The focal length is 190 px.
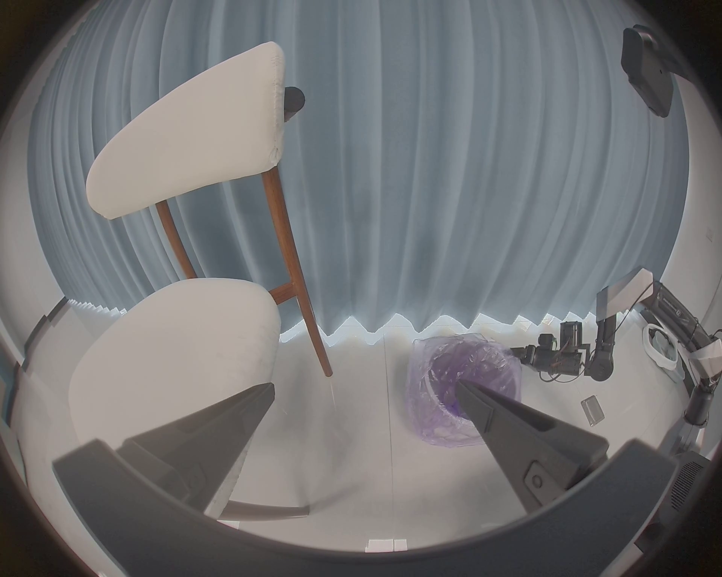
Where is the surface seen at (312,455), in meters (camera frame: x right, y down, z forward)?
(-0.134, 0.454, 0.424)

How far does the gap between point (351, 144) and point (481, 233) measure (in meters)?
0.473

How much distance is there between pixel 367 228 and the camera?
49.9 cm

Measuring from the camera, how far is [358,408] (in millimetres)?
539

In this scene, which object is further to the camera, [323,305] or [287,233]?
[323,305]

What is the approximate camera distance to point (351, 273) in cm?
66.8

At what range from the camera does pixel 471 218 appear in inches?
21.51

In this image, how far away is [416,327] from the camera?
28.45 inches

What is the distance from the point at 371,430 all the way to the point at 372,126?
767 mm

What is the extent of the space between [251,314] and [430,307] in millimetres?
572

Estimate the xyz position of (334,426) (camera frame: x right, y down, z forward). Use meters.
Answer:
(-0.078, 0.402, 0.492)

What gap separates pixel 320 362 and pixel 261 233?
1.370 feet

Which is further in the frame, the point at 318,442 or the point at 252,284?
the point at 318,442

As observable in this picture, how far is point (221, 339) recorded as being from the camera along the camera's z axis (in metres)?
0.201

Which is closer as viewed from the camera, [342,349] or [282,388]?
[282,388]

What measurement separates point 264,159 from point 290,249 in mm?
184

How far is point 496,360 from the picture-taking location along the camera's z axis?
0.398 metres

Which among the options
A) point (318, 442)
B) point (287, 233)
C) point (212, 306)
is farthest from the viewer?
point (318, 442)

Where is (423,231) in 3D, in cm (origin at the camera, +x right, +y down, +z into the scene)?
(18.6, -17.3, 55.3)

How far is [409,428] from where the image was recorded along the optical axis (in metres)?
0.481

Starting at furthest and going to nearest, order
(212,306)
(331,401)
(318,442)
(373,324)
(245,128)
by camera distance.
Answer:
1. (373,324)
2. (331,401)
3. (318,442)
4. (212,306)
5. (245,128)

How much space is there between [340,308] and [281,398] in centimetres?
37.4

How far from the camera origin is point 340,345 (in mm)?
732
